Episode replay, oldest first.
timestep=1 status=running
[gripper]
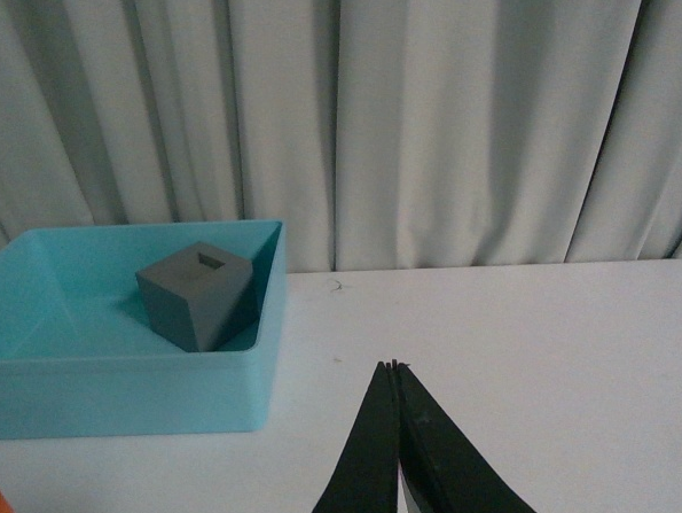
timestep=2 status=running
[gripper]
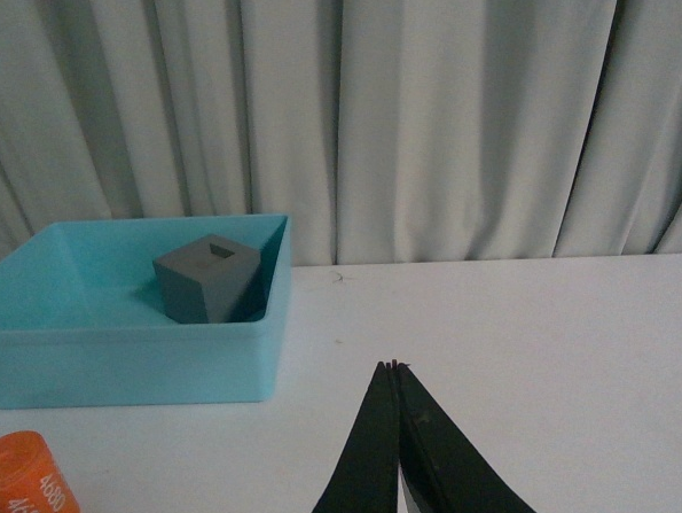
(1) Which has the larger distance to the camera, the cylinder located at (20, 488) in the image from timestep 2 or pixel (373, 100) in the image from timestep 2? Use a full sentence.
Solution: Of the cylinder located at (20, 488) in the image from timestep 2 and pixel (373, 100) in the image from timestep 2, the camera is farther from pixel (373, 100) in the image from timestep 2.
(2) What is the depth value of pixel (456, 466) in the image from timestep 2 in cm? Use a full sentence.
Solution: Pixel (456, 466) in the image from timestep 2 sits 6.7 cm from the camera.
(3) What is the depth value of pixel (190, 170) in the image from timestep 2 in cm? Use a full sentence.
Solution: Judging by eye, pixel (190, 170) in the image from timestep 2 is 60.0 cm from the camera.
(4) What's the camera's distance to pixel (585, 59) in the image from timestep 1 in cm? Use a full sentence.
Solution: The z-distance from the camera to pixel (585, 59) in the image from timestep 1 is 48.1 cm.
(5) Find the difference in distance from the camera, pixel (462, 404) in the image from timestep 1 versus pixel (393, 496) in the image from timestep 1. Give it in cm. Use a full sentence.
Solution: Measured from the camera, pixel (462, 404) in the image from timestep 1 sits behind pixel (393, 496) in the image from timestep 1 by 36.9 cm.
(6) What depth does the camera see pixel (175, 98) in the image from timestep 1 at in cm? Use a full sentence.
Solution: The camera is separated from pixel (175, 98) in the image from timestep 1 by 50.3 cm.
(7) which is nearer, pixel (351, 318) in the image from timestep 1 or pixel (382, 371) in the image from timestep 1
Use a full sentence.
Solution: Between pixel (351, 318) in the image from timestep 1 and pixel (382, 371) in the image from timestep 1, the one more in the foreground is pixel (382, 371) in the image from timestep 1.
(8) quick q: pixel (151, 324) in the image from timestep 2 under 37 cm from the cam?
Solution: Nope.
